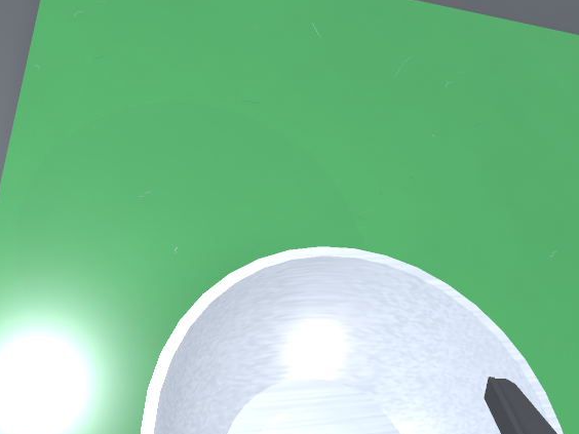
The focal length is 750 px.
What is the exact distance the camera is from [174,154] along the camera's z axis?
264 mm

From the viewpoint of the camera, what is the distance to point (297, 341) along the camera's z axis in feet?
0.749

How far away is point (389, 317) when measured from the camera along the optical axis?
230mm

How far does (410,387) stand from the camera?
23.3 cm

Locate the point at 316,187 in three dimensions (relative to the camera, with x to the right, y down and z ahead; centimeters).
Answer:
(1.0, -1.1, 27.6)

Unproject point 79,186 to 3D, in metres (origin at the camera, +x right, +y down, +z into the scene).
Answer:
(-0.070, -0.010, 0.246)

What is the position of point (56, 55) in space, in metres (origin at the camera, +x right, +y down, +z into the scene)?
(-0.086, -0.060, 0.271)

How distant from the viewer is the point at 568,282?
0.950ft

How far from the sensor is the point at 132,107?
27.0 cm

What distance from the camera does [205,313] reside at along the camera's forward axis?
0.643 ft

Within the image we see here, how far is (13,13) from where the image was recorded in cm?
27.9

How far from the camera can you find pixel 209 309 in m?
0.197

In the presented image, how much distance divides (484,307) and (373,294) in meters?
0.063
